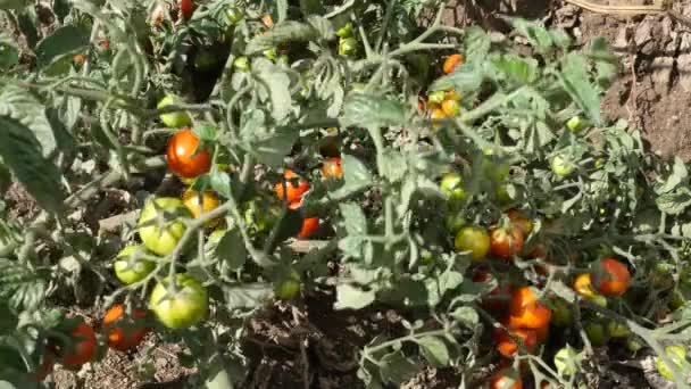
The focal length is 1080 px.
The breadth of the green tomato at x=180, y=301 is about 0.04m.
The green leaf at x=281, y=36 is at a depth of 0.82m.
The range from the camera to the green tomato at x=180, y=301 is 0.79m.
Going straight from the green tomato at x=180, y=301 to the ripe red tomato at x=188, y=155 covers 0.12m.
